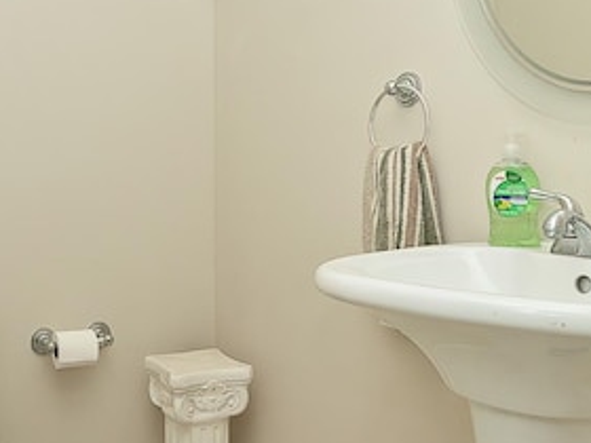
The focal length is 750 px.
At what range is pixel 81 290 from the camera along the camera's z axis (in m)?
2.08

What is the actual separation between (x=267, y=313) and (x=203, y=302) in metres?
0.30

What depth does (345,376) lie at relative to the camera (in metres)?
1.82

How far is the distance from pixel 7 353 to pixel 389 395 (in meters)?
1.00

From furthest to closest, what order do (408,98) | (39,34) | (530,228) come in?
(39,34) → (408,98) → (530,228)

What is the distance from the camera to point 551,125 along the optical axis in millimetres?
1357

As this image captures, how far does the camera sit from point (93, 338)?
6.61ft

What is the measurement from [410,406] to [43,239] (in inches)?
41.0

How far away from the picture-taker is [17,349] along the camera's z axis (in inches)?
78.5

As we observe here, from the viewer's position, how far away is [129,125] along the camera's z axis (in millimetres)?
2136

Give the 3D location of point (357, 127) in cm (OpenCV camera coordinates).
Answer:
(14, -22, 175)

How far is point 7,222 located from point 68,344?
368 mm

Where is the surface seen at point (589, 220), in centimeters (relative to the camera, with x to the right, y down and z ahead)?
(46, -1, 130)

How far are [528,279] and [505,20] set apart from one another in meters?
0.48

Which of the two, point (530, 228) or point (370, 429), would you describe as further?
point (370, 429)

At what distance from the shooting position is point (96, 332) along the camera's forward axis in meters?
2.06

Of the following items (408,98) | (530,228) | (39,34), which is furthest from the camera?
(39,34)

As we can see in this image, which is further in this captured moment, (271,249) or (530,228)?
(271,249)

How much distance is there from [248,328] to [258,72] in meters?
0.72

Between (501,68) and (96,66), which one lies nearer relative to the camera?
(501,68)

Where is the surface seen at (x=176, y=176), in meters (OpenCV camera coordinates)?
(-0.36, -0.14, 2.24)

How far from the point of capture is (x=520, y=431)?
104cm

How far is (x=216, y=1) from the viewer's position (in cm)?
226
